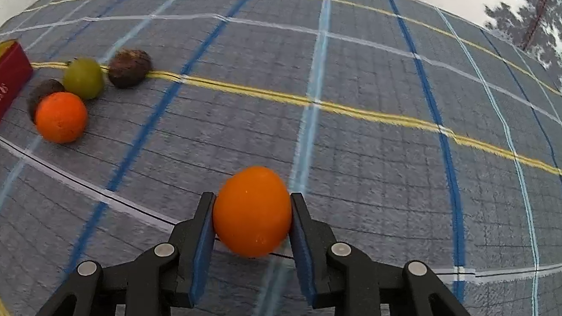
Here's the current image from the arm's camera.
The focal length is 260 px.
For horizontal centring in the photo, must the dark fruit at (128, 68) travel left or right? Right
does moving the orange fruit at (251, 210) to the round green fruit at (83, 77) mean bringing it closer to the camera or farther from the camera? Farther
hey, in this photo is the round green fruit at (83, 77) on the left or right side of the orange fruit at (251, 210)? Left
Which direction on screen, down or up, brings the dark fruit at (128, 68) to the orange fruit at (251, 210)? Down
